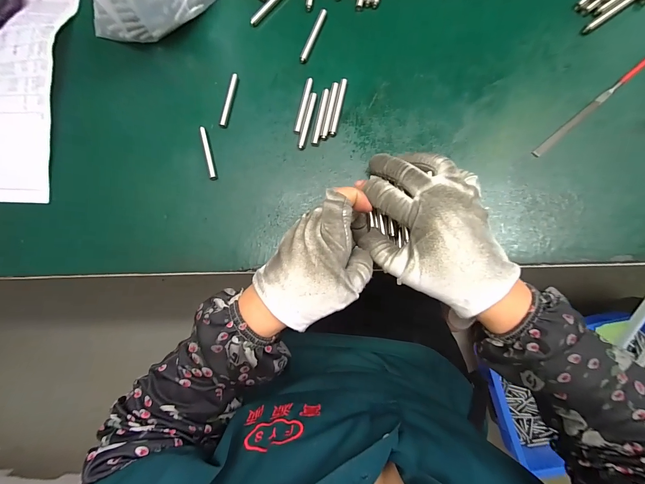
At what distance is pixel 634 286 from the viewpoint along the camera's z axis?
2.490 ft

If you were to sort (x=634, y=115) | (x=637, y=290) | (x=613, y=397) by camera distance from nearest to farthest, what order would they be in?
(x=613, y=397)
(x=634, y=115)
(x=637, y=290)

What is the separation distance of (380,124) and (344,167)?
56 millimetres

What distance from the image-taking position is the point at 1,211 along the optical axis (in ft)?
1.080

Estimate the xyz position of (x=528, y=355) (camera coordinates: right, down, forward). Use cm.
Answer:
(14.4, 7.9, 20.8)

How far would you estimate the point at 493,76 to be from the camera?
11.20 inches

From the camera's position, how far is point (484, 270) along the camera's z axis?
0.695 ft

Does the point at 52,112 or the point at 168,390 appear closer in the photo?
the point at 168,390

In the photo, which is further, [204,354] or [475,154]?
[475,154]

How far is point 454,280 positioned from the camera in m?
0.217

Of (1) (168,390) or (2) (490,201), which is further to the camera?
(2) (490,201)

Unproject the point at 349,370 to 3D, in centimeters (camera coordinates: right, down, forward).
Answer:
(3.3, 15.6, 36.1)

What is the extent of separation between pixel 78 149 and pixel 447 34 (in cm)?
41.9

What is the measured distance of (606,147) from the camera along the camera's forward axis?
264 millimetres

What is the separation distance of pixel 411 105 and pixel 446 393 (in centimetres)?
33.5

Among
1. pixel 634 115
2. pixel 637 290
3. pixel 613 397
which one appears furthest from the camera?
pixel 637 290

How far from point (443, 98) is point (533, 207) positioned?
131 millimetres

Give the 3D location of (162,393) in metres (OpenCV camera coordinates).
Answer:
(-0.130, 0.123, 0.241)

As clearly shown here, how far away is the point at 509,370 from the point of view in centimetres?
23.8

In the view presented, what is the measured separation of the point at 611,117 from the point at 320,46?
0.279 m

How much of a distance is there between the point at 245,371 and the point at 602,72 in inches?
16.13

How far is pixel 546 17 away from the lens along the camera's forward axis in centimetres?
28.5

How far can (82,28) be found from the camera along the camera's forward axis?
1.154 feet
